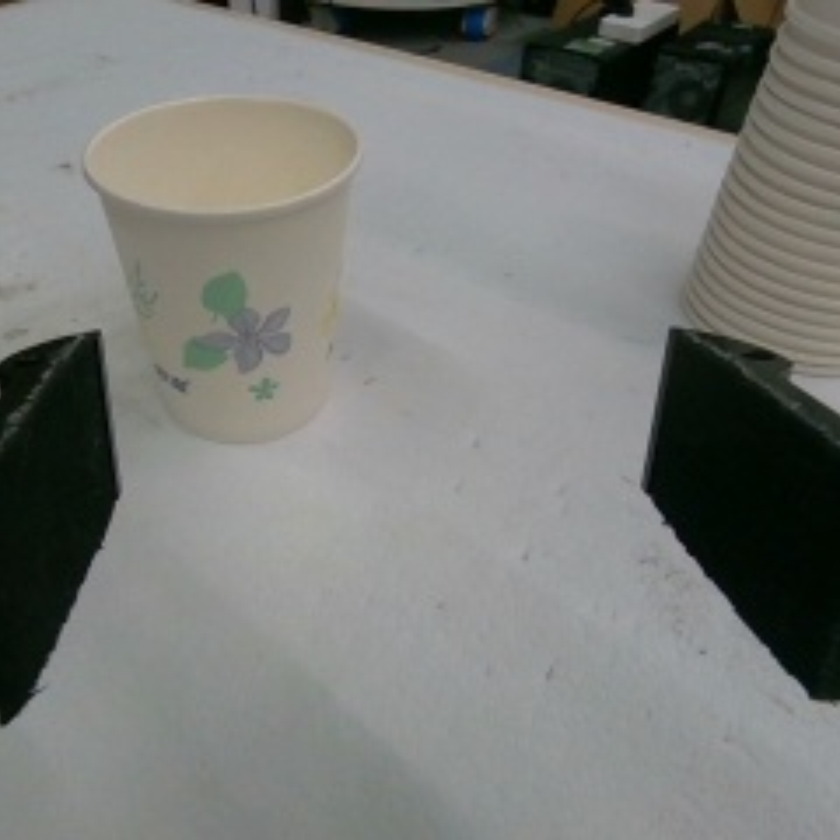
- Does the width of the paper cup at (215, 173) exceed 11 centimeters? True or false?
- false
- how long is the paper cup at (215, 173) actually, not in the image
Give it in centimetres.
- It's about 9.8 centimeters long.
